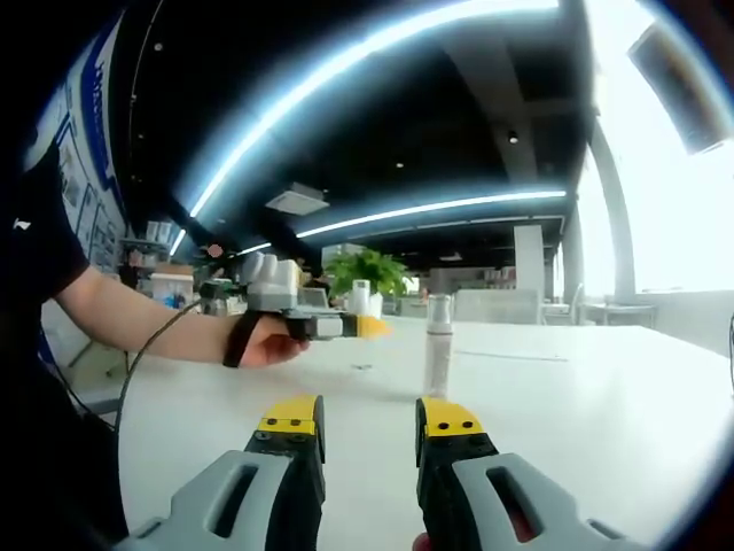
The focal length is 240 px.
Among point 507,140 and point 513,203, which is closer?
point 507,140

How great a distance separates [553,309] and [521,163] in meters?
1.99

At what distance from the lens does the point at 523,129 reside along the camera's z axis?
6.638 ft

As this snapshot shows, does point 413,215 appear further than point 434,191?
Yes

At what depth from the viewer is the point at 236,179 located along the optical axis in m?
3.23

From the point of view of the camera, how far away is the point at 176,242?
169.71 inches

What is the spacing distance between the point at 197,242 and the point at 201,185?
1.93m

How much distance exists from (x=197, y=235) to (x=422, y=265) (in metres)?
5.35

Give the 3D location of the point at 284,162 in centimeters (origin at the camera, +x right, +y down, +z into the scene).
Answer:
(-132.5, -174.2, 301.2)

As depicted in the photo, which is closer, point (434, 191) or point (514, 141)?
point (514, 141)

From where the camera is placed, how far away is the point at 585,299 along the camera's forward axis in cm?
179.8

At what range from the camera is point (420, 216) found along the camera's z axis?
181.49 inches

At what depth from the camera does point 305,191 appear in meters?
3.78

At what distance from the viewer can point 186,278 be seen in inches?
35.98

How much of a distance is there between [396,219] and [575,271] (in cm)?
365.2

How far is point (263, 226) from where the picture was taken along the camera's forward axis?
16.022 ft

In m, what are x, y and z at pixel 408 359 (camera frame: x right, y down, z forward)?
(0.060, 0.145, 0.446)
